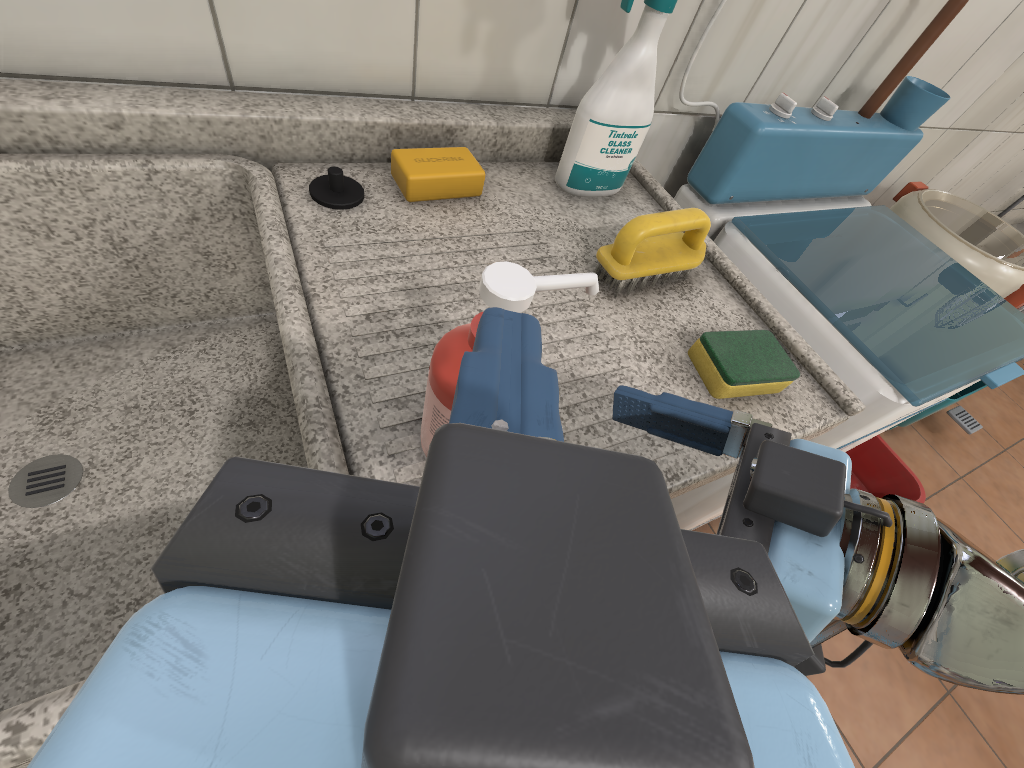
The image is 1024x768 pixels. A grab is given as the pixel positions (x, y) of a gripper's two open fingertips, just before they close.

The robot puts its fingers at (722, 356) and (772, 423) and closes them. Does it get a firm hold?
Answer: No

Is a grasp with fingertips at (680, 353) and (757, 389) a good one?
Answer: No

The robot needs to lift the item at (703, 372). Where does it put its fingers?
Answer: [[689, 341], [751, 402]]

